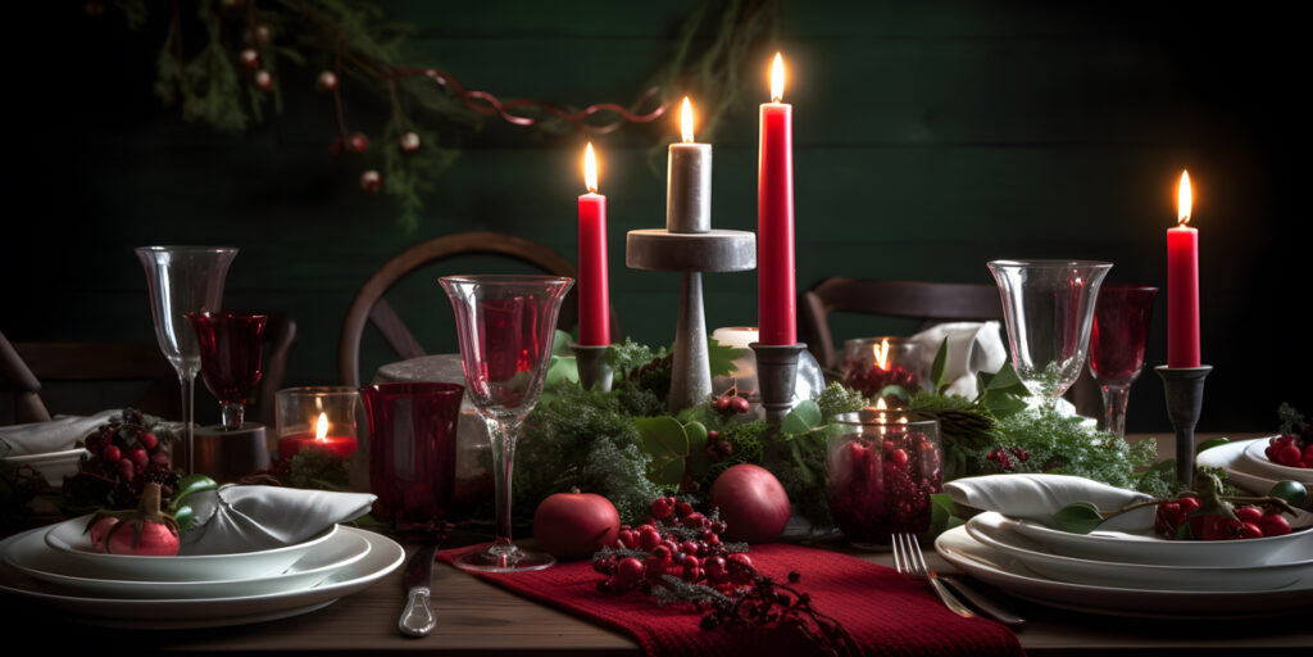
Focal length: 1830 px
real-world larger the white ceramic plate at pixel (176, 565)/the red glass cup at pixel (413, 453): The white ceramic plate.
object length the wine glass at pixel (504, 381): 0.7 feet.
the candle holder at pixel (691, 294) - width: 0.3 feet.
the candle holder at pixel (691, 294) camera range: 4.7 feet.
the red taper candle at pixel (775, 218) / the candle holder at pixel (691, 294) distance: 0.3 feet.
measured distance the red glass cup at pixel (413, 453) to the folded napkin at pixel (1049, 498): 1.5 feet.
